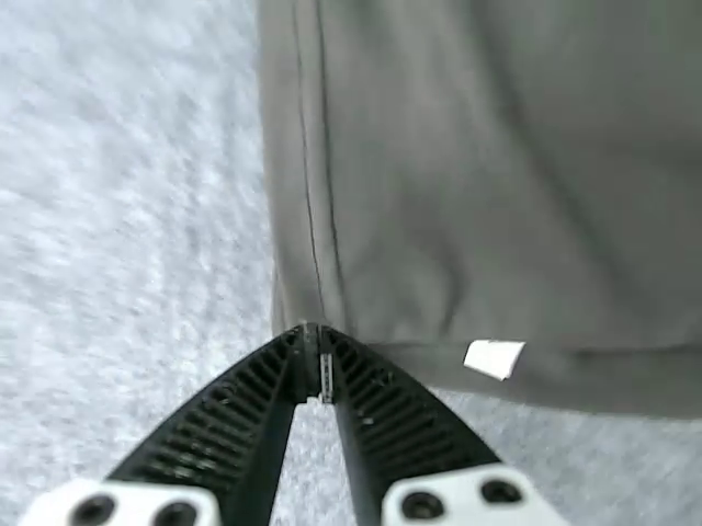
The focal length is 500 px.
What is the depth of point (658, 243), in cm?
15.8
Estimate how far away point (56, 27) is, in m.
0.142
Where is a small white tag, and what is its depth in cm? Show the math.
Location: (490, 356)
Endpoints: (470, 344), (515, 362)
Size in pixels = √((515 - 470)² + (362 - 344)²) = 48 px
True size ≈ 1.6 cm
Distance from the camera = focal length × true size / size in pixels = 500 × 1.6 / 48 = 16.7 cm
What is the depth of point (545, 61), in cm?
14.5
